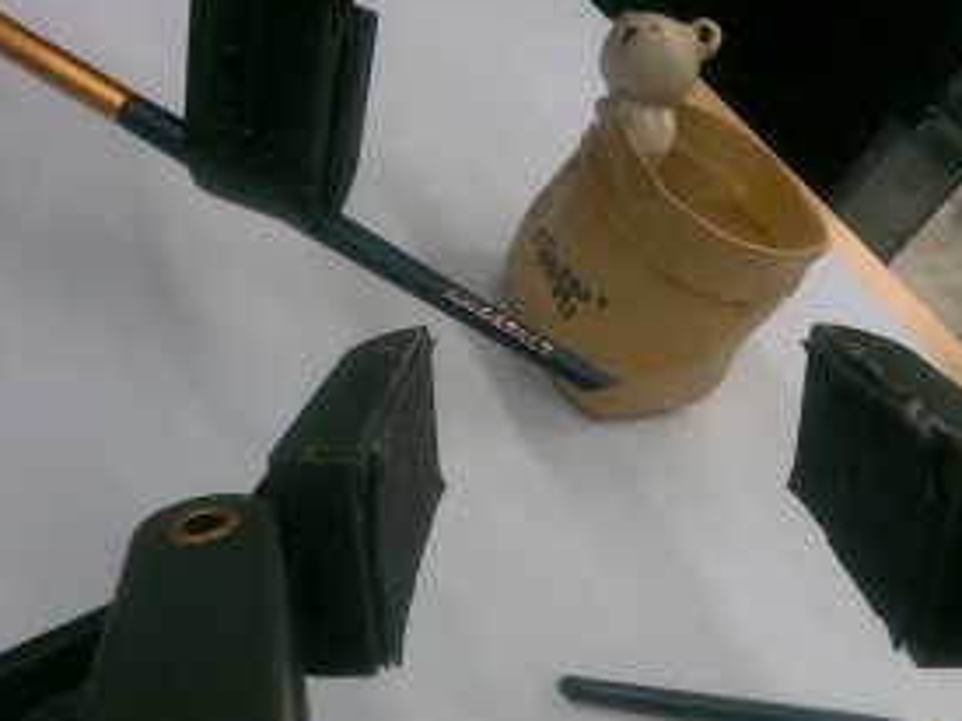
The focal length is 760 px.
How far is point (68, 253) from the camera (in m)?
0.197
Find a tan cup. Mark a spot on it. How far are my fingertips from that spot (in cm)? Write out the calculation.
Where the fingertips would meet: at (625, 453), depth ≈ 11.2 cm
Tan cup: at (666, 278), depth ≈ 20.4 cm
Ahead = object depth - fingertip depth = 20.4 - 11.2 = 9.2 cm
Right of the fingertips ≈ 1.8 cm
Down from the fingertips ≈ -4.2 cm
Total distance = √(ahead² + right² + down²) = √(9.2² + 1.8² + (-4.2)²) = 10.3 cm
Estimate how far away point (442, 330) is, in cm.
24.0
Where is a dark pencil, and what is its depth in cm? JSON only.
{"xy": [404, 278], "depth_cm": 15.2}
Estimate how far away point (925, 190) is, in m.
1.823
